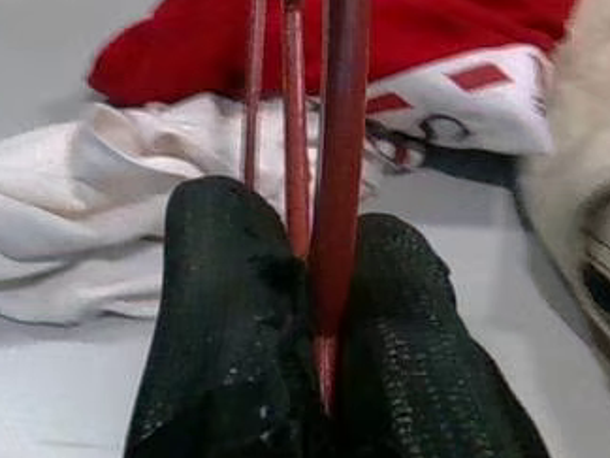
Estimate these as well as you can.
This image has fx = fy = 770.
1. How far is the spot at (53, 409) from me, looking through this camera? [centimetres] Digits only.
23.1
2. What distance is the spot at (63, 453) from the camera at? [centimetres] Digits only.
21.9
3. Along the optical axis, what's the offset from the spot at (516, 212) to the spot at (34, 0)? [centimetres] Digits only.
19.9
4. Which lies at a shorter distance from the camera: the spot at (59, 249) or the spot at (196, 10)?
spot at (59, 249)
5. Guess how far the spot at (172, 100) is from the lens. [centimetres] Digits only.
34.6
6. Kindly provide the distance between the spot at (196, 10) and the spot at (53, 409). [centimetres] Digits only.
18.6
7. For the log: distance between the spot at (34, 0) and the spot at (516, 212)? [centimetres] Digits only.
37.7
